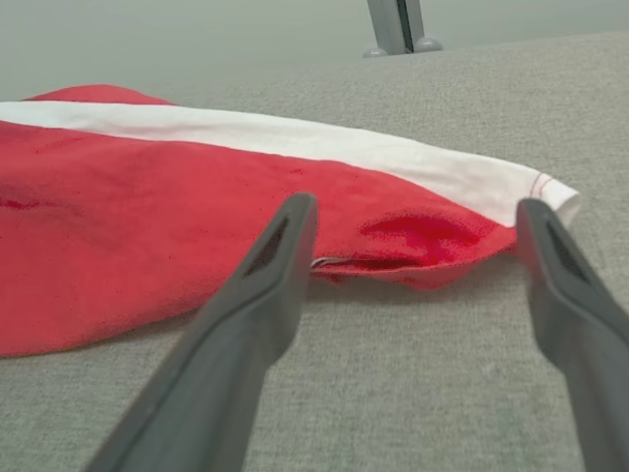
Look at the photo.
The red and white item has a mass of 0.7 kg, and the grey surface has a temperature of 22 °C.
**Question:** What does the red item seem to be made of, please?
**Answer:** It seems to be made of soft fabric.

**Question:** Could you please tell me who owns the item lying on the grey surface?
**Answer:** I'm sorry, but the photo can't show who owns it.

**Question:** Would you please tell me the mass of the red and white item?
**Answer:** Its mass is 0.7 kg.

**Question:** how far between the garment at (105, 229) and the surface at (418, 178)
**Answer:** 5.1 inches

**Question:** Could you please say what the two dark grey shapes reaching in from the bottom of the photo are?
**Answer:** They appear to be the fingers of a gripper.

